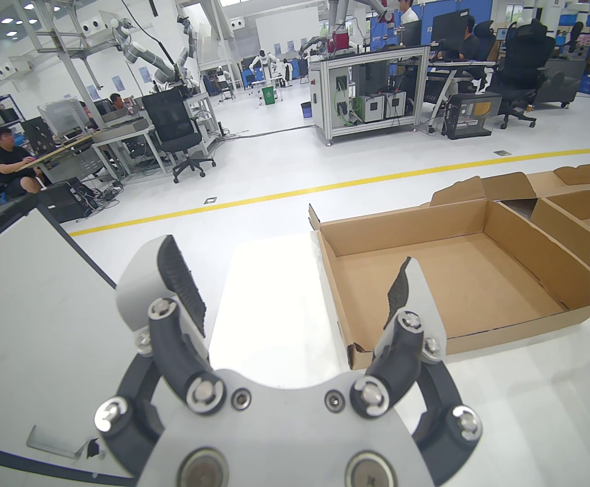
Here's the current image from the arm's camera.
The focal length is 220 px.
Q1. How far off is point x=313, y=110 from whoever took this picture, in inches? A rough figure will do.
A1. 125 inches

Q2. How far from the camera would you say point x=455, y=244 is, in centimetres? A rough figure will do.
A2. 40 centimetres

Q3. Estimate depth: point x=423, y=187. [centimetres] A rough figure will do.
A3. 187 centimetres

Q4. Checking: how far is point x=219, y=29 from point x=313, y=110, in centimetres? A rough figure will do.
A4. 413 centimetres

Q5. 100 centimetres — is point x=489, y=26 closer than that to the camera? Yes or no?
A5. no

